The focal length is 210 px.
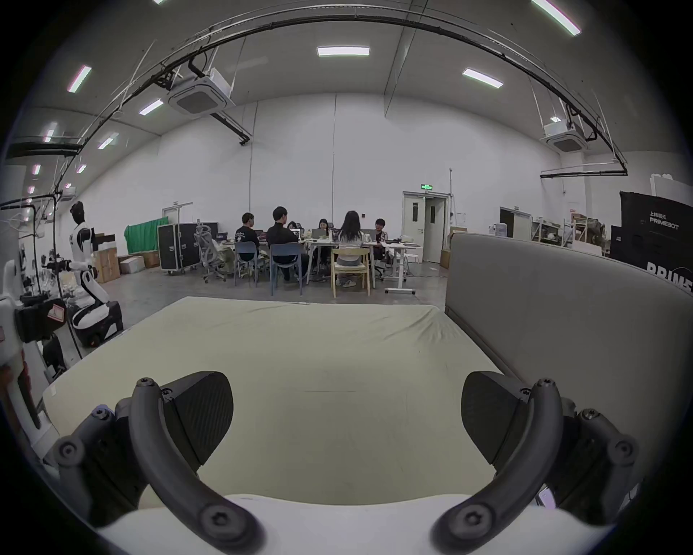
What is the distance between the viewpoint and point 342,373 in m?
0.700

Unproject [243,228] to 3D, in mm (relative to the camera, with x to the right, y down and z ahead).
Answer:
(-1786, -858, 3247)

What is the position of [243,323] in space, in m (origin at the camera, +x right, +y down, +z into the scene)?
(-0.581, 0.254, 1.051)

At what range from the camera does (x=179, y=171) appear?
5.238 m

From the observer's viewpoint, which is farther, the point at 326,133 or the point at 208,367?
the point at 326,133

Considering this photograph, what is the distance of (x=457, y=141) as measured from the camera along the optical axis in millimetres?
5054

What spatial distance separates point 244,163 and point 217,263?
12.404 feet

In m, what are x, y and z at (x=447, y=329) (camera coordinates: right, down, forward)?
(0.538, 0.275, 0.992)

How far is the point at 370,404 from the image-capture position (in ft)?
1.801

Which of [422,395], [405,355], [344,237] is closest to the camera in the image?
[422,395]

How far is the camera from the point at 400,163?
17.528ft

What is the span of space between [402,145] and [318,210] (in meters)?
3.259

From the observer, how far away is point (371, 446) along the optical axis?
0.404 m

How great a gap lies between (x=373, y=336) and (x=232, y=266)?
159.88 inches

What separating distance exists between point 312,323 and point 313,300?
1791mm

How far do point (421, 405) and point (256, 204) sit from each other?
6478 mm

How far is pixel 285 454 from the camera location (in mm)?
366

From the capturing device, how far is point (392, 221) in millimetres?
5781

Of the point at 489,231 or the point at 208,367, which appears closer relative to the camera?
the point at 208,367

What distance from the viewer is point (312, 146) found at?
205.93 inches

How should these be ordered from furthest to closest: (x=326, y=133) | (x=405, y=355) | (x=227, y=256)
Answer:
(x=326, y=133) → (x=227, y=256) → (x=405, y=355)

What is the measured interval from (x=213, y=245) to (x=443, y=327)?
155.66 inches

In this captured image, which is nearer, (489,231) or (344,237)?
(344,237)
